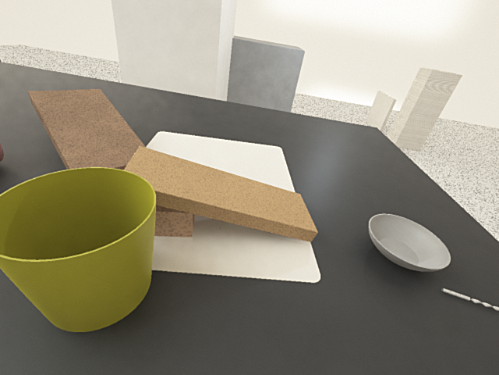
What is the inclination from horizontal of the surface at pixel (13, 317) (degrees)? 0
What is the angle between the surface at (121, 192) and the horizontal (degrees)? 85
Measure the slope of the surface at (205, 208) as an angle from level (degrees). 89
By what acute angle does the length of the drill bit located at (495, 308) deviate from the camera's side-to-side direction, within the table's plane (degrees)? 19
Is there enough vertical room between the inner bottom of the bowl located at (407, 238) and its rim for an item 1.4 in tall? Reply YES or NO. NO.
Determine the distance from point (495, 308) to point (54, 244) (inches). 16.3
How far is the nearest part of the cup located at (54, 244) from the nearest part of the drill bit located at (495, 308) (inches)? 11.4
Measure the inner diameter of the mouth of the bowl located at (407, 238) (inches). 3.3
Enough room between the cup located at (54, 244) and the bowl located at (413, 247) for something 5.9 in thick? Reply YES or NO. YES.
